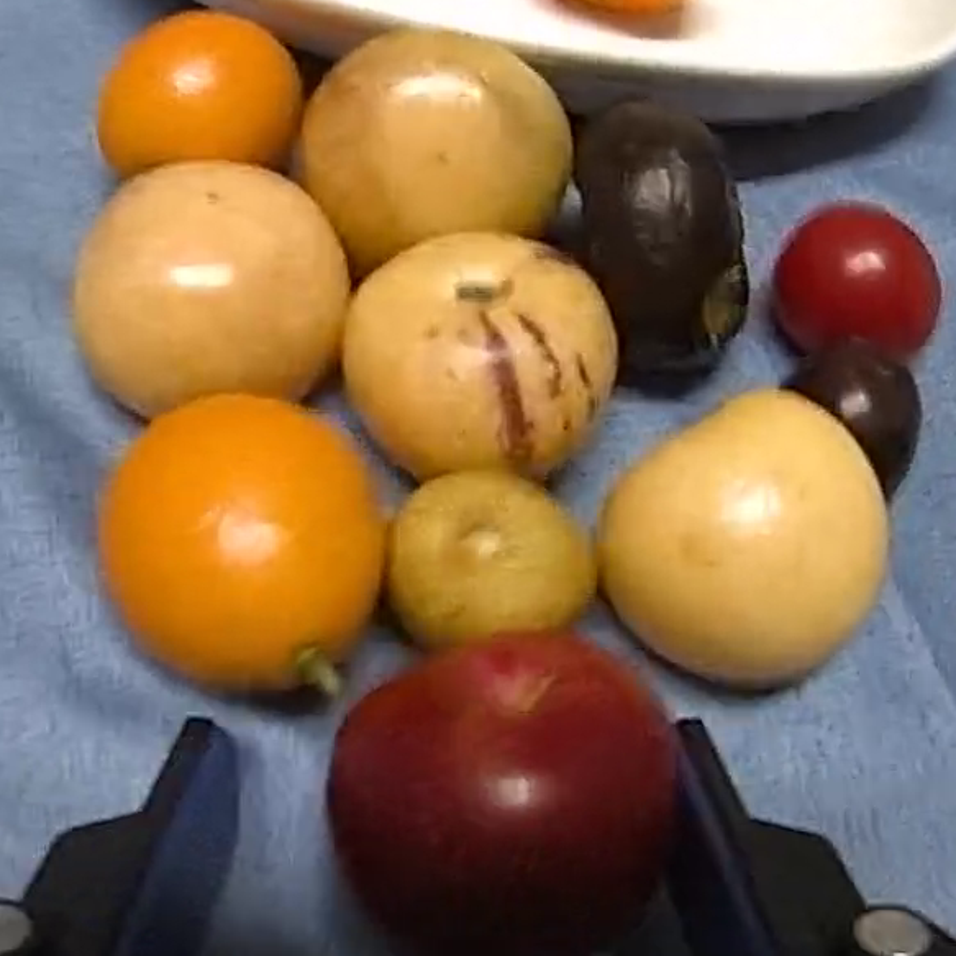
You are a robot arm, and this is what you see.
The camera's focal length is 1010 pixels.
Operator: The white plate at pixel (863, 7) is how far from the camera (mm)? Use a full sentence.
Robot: The range from the camera to the white plate at pixel (863, 7) is 250 mm.
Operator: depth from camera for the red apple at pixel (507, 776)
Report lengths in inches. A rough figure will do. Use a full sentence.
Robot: Seen from the camera, the red apple at pixel (507, 776) lies at a depth of 4 in.
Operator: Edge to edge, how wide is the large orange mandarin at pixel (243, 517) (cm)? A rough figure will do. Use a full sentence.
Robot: The large orange mandarin at pixel (243, 517) has a width of 3 cm.
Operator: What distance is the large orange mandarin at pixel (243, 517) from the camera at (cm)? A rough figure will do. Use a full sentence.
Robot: Seen from the camera, the large orange mandarin at pixel (243, 517) lies at a depth of 11 cm.
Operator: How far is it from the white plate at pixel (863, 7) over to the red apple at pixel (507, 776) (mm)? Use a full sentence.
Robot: The red apple at pixel (507, 776) lies at a distance from the white plate at pixel (863, 7) of about 256 mm.
